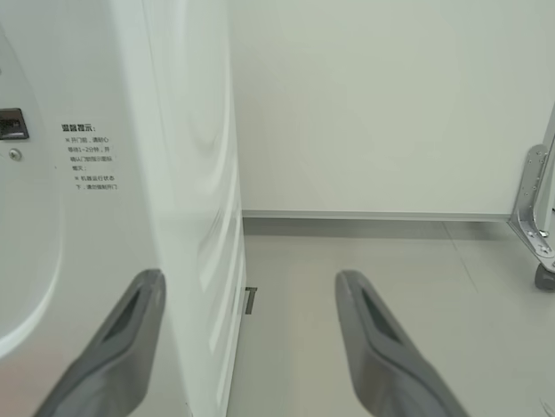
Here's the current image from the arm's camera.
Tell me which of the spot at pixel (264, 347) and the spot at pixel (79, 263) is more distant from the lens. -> The spot at pixel (264, 347)
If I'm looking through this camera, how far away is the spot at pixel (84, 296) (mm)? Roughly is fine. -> 322 mm
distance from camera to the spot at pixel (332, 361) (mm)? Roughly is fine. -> 693 mm
